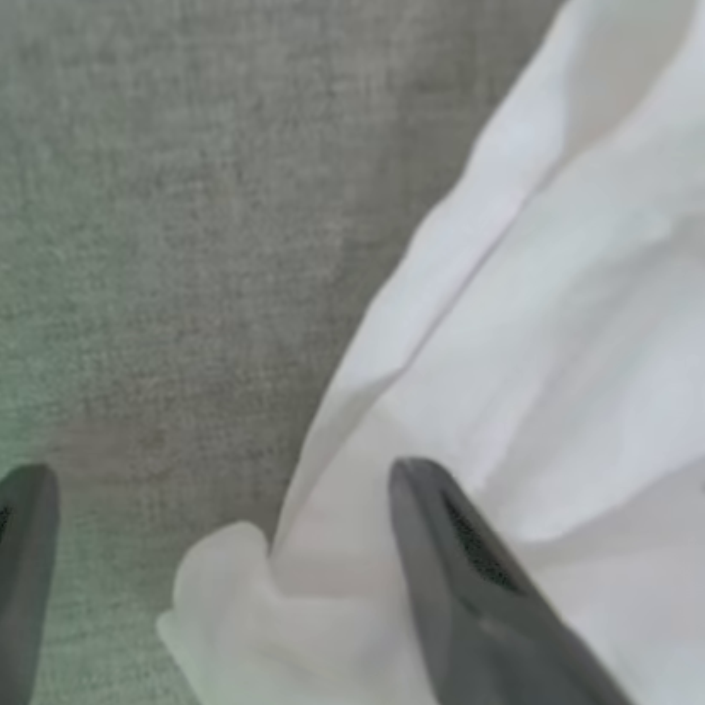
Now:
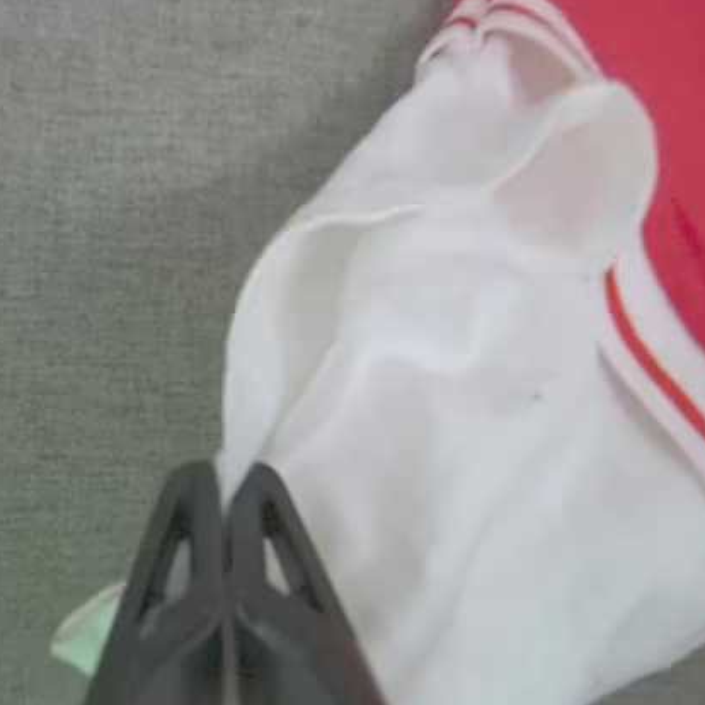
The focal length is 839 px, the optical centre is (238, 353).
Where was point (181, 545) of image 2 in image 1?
on the gripper
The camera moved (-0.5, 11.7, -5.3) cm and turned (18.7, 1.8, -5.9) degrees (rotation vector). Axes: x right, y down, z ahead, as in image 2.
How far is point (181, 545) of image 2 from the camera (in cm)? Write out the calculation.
In image 1: it moves with the camera, so can't triangulate
Estimated depth ≈ 8.9 cm
